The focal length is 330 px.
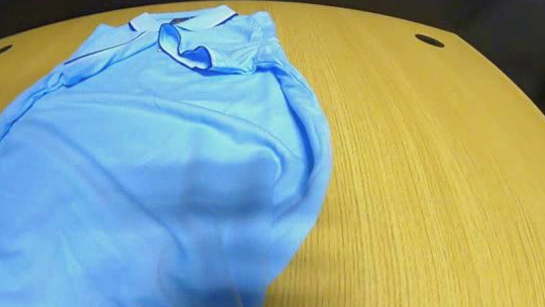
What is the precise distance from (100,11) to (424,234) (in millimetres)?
772

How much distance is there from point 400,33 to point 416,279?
0.515 meters

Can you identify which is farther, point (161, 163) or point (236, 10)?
point (236, 10)

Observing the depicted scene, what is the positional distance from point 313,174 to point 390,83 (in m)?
0.205

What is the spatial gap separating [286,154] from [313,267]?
0.094 meters

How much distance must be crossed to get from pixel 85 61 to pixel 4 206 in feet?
0.746

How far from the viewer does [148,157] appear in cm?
22.4

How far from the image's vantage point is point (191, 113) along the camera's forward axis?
0.262 m

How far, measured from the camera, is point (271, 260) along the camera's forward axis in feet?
0.547

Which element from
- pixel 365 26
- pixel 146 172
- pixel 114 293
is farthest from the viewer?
pixel 365 26

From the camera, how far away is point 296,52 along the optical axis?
396 mm

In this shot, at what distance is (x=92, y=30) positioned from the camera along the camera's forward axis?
1.649 ft

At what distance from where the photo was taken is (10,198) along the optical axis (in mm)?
179

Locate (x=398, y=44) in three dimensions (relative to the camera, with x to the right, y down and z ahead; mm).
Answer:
(208, -206, 473)

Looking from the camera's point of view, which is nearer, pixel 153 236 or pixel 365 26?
pixel 153 236

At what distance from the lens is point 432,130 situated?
0.290m

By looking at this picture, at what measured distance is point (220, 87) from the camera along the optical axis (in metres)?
0.302

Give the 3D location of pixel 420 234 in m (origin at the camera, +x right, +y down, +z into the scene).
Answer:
(0.101, 0.053, 0.195)

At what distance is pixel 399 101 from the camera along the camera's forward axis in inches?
12.71

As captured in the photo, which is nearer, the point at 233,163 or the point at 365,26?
the point at 233,163

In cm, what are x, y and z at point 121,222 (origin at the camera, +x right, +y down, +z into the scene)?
(-8.9, 4.5, 17.3)

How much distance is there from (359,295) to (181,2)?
691mm

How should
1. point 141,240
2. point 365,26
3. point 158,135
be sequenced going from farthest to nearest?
point 365,26
point 158,135
point 141,240
